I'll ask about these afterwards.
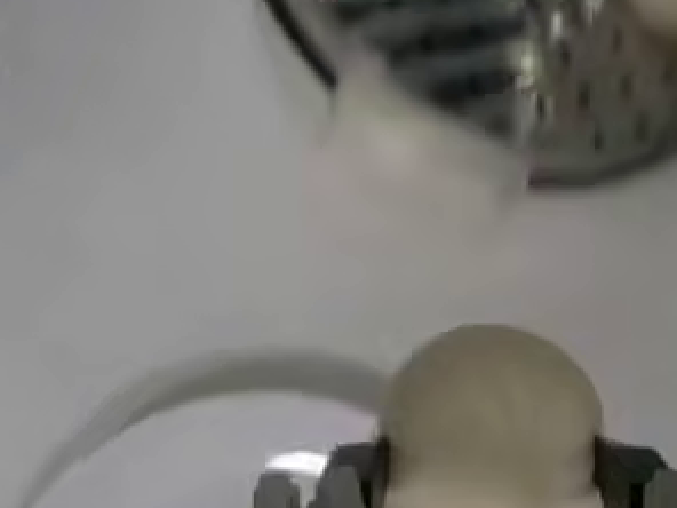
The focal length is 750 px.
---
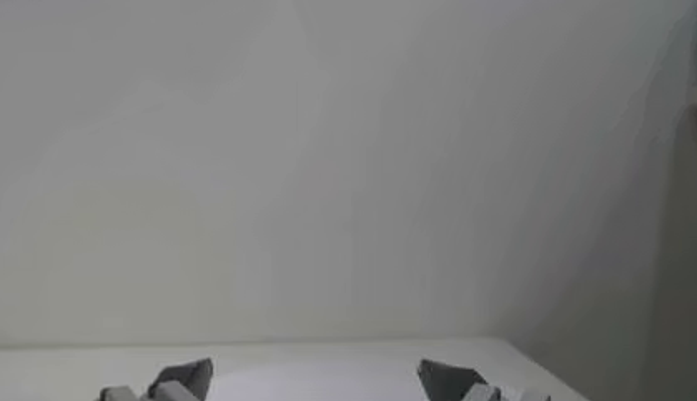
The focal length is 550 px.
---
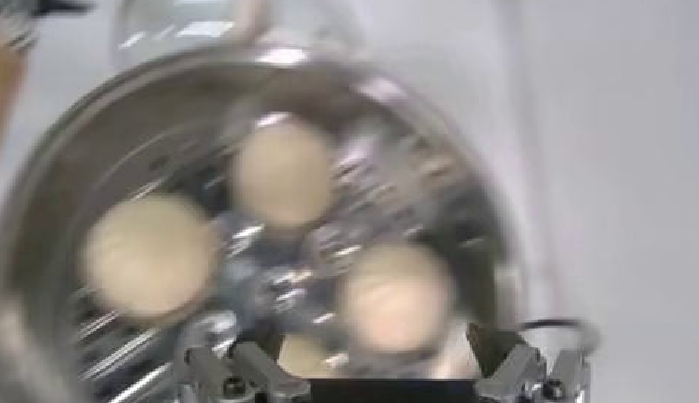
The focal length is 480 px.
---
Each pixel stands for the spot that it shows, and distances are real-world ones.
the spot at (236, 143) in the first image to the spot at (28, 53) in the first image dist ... 131 mm
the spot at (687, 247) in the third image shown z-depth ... 625 mm
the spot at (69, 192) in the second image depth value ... 590 mm
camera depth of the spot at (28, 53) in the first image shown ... 489 mm
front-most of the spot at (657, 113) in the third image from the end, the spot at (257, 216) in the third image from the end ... the spot at (657, 113) in the third image from the end
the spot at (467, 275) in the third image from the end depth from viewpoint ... 502 mm
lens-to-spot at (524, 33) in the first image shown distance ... 362 mm
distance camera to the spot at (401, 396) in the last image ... 155 mm
